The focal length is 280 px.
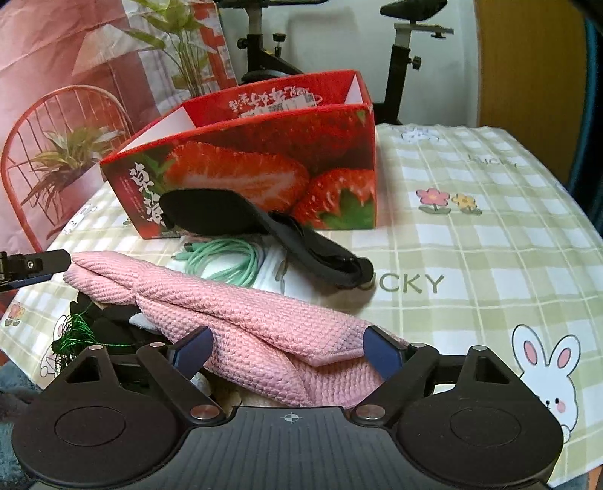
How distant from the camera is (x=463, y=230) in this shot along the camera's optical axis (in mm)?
250

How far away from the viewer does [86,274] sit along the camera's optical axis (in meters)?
0.207

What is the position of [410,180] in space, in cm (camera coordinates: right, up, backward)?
(15.7, 10.6, -32.9)

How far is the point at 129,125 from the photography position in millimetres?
662

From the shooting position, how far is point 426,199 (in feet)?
0.972

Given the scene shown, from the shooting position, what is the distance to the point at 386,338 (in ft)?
0.351

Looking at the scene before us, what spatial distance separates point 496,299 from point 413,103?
1.233m

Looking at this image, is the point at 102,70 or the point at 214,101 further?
the point at 102,70

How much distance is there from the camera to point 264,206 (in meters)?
0.283

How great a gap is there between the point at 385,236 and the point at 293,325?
0.170 m

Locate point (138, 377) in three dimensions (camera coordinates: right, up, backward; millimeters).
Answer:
(-48, -37, -76)

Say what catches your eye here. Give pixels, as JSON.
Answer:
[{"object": "black strap", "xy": [264, 226]}, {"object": "green cable", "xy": [226, 260]}]

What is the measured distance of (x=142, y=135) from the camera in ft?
1.096

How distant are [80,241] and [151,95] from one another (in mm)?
556

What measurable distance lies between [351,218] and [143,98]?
2.579ft

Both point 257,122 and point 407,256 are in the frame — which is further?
point 407,256

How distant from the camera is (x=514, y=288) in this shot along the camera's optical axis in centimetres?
18.7

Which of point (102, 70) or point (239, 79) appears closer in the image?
point (102, 70)
